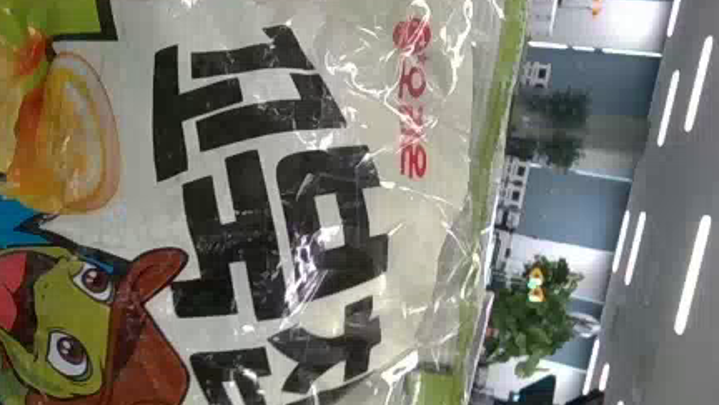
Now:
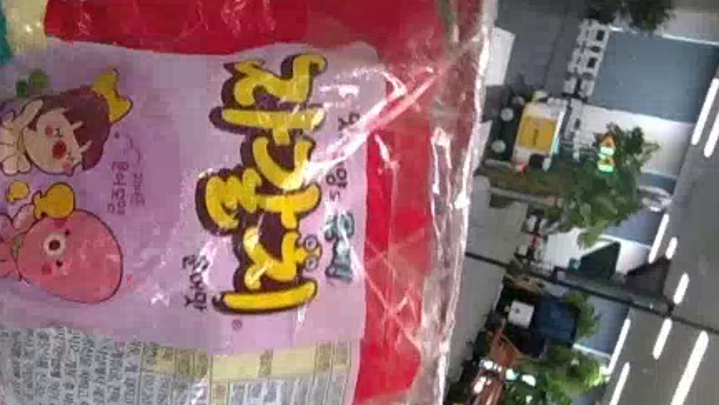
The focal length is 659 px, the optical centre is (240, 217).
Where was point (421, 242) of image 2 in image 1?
out of view
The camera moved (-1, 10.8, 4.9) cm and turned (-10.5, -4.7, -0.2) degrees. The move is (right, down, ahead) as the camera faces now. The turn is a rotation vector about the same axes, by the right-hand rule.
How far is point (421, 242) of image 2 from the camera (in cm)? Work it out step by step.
Same point in image 1: out of view, so can't triangulate
Depth ~ 17.8 cm
